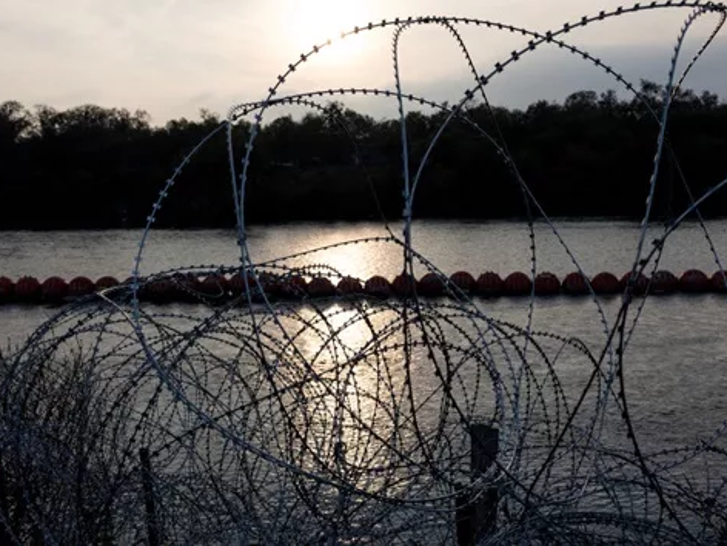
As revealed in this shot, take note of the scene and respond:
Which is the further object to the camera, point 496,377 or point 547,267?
point 547,267

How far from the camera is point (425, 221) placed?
67.4 meters

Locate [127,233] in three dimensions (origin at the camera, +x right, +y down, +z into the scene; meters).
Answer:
(-14.43, -2.40, 59.69)

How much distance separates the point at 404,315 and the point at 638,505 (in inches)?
154

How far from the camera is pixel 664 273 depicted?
71.2 feet

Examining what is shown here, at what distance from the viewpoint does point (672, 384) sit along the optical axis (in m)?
12.0

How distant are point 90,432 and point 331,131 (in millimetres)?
73348

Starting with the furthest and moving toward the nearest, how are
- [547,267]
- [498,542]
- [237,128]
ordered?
[237,128] → [547,267] → [498,542]

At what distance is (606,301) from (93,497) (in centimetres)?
1736

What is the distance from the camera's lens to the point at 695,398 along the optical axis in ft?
37.1

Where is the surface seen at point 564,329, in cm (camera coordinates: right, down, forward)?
(355, 99, 1706)

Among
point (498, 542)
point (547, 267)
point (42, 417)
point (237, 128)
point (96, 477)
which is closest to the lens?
point (498, 542)

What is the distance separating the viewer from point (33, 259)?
129 feet

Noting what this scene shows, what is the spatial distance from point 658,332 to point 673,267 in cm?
1391

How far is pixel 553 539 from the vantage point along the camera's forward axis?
398 cm

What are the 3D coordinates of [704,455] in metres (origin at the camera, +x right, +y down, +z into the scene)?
(3.04, 1.63, 8.57)

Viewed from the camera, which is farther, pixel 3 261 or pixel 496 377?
pixel 3 261

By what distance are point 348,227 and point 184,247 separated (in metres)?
20.9

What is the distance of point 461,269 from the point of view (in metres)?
31.6

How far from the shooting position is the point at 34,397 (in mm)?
6629

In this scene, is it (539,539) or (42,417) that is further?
(42,417)

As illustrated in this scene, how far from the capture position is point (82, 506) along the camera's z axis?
4.94m

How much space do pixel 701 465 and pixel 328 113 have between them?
17.3ft
